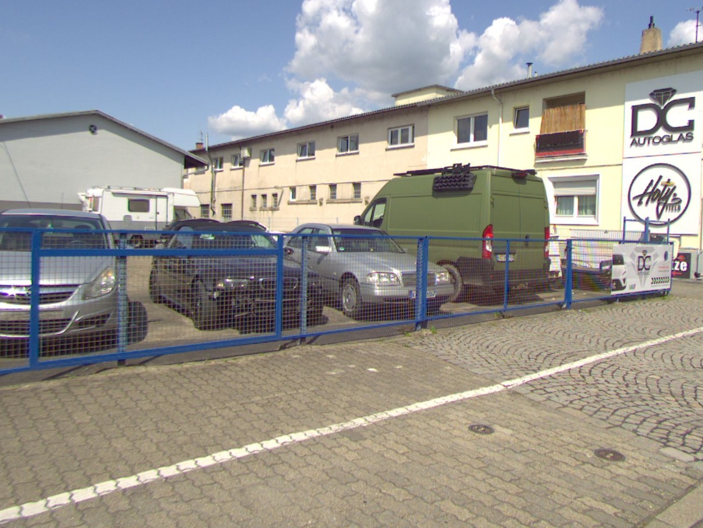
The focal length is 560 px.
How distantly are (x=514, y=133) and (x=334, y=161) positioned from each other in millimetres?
12197

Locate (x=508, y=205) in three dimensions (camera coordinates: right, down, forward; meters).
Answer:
(2.95, -1.05, 10.36)

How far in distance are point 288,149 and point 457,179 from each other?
26.6 metres

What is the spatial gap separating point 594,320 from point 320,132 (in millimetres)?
26192

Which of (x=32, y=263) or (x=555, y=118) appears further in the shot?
(x=555, y=118)

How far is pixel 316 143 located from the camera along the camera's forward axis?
1315 inches

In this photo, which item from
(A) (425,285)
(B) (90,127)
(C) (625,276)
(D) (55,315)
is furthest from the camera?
(B) (90,127)

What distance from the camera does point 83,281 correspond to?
5746 mm

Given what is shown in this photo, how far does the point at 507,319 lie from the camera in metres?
8.79

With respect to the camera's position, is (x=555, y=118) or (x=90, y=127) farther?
(x=90, y=127)

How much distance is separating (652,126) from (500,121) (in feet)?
20.5

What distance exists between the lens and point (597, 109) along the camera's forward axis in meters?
19.9

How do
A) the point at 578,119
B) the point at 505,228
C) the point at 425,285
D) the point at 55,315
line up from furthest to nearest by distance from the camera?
1. the point at 578,119
2. the point at 505,228
3. the point at 425,285
4. the point at 55,315

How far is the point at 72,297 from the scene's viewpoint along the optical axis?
5.60 m

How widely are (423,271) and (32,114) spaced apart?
2899 centimetres

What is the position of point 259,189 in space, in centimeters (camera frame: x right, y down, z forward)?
(-636, -497, 3861)

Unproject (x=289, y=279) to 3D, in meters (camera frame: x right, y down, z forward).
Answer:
(-0.77, 0.18, 7.03)

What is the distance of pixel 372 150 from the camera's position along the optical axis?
2943 centimetres

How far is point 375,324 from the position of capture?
749cm

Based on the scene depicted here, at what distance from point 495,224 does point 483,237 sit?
1.87 metres

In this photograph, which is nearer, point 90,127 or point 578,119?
point 578,119

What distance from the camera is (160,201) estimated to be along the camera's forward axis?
27040 mm

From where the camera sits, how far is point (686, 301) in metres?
11.9
